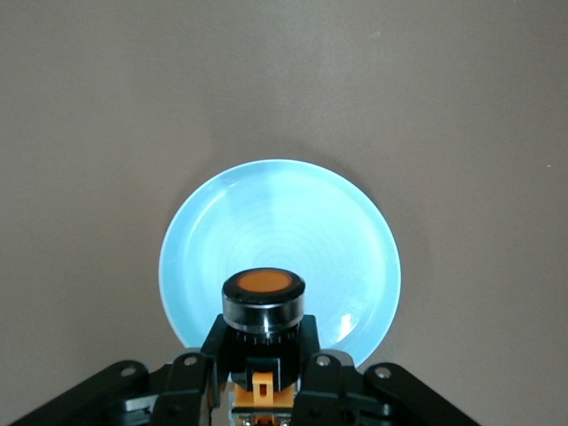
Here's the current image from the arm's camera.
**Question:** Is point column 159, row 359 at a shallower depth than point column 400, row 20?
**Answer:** No.

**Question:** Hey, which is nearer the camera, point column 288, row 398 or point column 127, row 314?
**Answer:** Point column 288, row 398, I think.

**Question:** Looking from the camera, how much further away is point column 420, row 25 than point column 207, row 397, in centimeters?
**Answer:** Roughly 14.4 cm.

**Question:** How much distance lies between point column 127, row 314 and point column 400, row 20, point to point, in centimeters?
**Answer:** It comes to 32.0 cm.

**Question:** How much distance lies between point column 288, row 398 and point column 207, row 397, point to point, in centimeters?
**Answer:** 5.2 cm or so.

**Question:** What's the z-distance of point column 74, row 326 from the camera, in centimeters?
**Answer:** 29.6 cm.

